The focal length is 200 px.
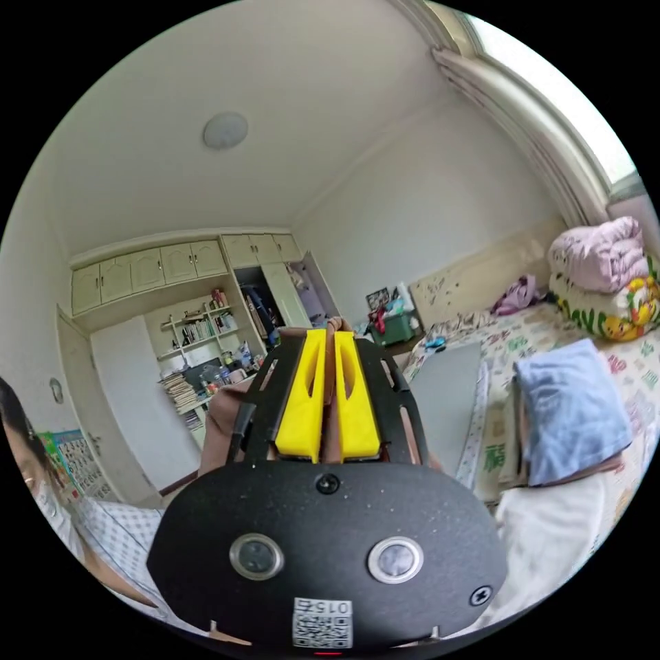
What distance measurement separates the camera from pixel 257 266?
302.3 centimetres

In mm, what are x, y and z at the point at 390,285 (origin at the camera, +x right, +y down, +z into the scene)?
(947, -753, 2802)

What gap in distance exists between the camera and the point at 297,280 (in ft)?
11.89

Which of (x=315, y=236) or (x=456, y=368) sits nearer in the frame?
(x=456, y=368)

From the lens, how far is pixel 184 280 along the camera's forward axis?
226.3 cm

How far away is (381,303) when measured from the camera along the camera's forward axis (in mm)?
2976

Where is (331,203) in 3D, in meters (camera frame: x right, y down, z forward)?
(0.054, -2.314, 2.971)

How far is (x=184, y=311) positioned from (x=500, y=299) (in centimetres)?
442.1

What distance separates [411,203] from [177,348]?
3.96m

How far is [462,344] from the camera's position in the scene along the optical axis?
1.57m

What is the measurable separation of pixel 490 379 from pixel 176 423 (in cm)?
365.2

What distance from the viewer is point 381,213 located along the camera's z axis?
2521 mm

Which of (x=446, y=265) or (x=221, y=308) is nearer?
(x=446, y=265)

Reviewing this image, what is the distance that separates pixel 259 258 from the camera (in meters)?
3.08

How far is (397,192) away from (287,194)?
5.695 ft

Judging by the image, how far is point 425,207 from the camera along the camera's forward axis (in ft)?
6.95

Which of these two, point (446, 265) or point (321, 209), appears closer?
point (446, 265)

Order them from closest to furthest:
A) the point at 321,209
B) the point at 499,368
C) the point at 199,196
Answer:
the point at 499,368 < the point at 199,196 < the point at 321,209

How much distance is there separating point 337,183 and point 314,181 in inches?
16.76

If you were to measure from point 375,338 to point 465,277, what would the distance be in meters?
1.45

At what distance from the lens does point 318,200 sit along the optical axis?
3090 millimetres

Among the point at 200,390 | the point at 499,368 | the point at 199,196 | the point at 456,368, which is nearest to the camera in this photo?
the point at 499,368

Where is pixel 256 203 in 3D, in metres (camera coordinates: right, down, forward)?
(-1.117, -2.075, 2.541)
